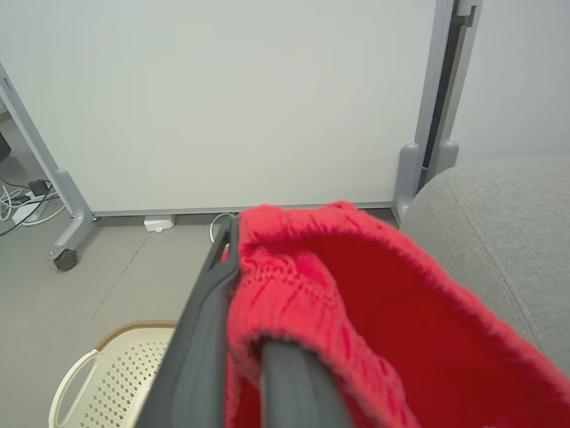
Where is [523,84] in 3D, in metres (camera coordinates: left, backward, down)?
(-0.463, -0.596, -0.251)

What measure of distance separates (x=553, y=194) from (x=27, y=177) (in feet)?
6.15

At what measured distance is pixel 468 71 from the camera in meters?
0.59

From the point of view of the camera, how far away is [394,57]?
57.9 cm

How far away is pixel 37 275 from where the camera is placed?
76.4cm

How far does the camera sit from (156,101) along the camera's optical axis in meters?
0.64

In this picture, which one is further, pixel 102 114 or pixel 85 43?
pixel 102 114

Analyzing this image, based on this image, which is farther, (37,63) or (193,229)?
(193,229)

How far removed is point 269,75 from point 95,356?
608 millimetres

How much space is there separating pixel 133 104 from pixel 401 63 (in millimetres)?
590

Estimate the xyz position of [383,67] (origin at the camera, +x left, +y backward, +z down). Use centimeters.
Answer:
(-19.3, -59.1, -28.9)

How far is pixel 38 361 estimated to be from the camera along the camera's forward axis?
1.831 ft

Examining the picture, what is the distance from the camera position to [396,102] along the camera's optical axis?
632mm

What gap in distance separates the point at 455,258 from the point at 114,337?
19.34 inches

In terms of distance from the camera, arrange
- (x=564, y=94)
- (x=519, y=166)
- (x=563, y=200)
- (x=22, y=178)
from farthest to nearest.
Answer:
(x=22, y=178) → (x=564, y=94) → (x=519, y=166) → (x=563, y=200)

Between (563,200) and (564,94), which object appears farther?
(564,94)

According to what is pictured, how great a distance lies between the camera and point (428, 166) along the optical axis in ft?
2.38

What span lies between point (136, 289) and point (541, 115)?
992mm

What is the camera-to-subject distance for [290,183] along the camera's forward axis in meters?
0.77

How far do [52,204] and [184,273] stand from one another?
796 mm

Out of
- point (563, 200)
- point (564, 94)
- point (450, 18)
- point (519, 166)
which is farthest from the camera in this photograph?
point (564, 94)

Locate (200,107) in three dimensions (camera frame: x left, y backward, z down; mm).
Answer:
(197, -650, -248)

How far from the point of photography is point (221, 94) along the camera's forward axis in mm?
630
